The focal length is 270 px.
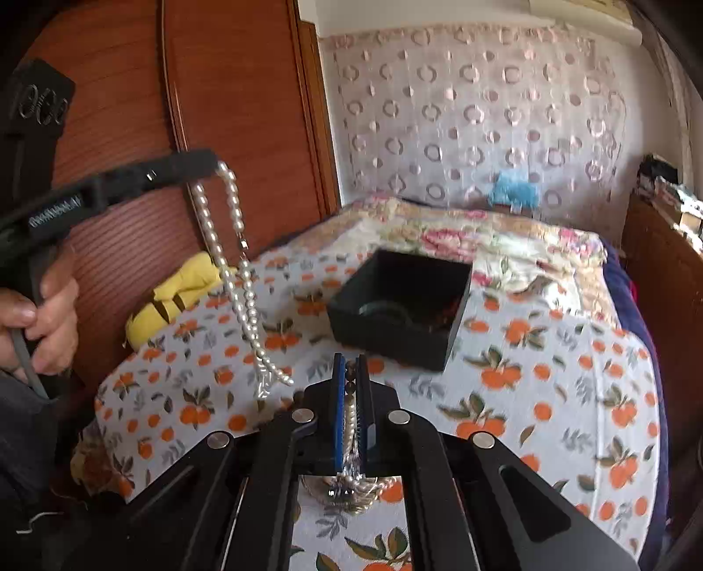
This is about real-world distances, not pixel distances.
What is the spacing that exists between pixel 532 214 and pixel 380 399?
1.962m

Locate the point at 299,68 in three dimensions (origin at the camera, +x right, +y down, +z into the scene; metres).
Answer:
(-0.250, -1.122, 0.965)

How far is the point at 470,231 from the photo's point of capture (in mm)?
1140

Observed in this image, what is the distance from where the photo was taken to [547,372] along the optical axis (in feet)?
0.717

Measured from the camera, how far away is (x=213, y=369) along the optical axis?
29.3cm

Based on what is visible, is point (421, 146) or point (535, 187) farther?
point (421, 146)

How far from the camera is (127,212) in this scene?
0.613 metres

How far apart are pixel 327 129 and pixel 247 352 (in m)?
2.263

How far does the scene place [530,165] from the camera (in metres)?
1.454

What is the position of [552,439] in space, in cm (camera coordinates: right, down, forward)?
(17.8, 12.6, 16.3)

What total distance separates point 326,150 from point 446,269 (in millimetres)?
2160

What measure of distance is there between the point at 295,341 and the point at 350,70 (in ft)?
7.524

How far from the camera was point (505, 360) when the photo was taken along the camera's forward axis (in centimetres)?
24.5

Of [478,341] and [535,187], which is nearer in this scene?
[478,341]

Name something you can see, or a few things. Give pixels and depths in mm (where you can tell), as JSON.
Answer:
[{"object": "necklace", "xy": [248, 287]}, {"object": "orange-print cloth", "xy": [549, 395], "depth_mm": 198}, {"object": "wooden wardrobe", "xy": [229, 122], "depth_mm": 807}, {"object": "open black box", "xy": [400, 302], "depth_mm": 347}]

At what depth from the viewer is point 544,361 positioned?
0.230 m

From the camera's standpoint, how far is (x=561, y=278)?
2.515 ft

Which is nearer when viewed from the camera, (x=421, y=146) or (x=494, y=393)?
(x=494, y=393)
